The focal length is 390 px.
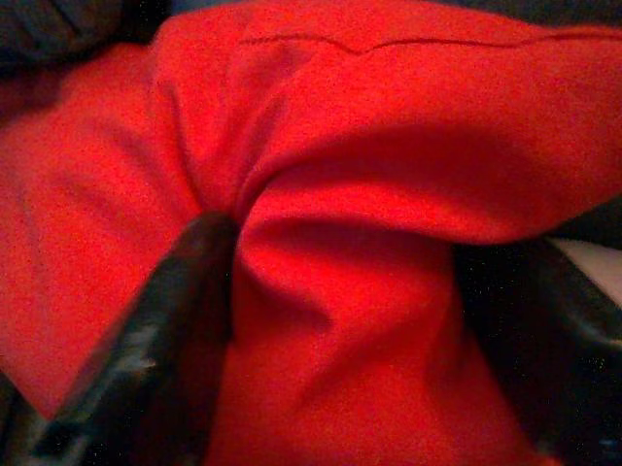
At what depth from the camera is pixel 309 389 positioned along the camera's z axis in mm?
70

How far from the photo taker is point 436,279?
73 mm

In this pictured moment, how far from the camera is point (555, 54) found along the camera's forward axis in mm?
62

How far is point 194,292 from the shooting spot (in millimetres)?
65

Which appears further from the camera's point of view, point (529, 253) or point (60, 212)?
point (60, 212)

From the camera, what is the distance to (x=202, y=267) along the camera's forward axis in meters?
0.07

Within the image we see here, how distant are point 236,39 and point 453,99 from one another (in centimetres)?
5.7

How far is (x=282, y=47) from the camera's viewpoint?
79mm

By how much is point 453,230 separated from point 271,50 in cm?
5.1

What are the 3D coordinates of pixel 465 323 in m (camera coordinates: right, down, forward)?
(0.033, 0.021, 0.084)

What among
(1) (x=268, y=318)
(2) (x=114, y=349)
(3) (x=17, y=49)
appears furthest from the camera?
(3) (x=17, y=49)

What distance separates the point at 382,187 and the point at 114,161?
71 mm

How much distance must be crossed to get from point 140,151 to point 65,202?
0.91 inches

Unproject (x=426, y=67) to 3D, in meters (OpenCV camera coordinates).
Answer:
(0.019, -0.026, 0.063)

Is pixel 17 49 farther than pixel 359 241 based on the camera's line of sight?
Yes

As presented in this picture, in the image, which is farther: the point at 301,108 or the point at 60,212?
the point at 60,212

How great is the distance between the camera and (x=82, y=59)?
0.13m

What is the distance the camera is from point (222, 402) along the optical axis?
0.07 metres

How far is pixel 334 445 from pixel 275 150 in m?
0.05

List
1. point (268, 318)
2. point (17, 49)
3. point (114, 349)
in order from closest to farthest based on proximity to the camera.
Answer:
1. point (114, 349)
2. point (268, 318)
3. point (17, 49)

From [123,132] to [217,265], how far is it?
5.1 centimetres

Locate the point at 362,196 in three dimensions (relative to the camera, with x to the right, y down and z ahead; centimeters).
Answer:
(0.9, -0.5, 6.8)

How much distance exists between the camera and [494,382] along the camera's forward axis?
0.08 m
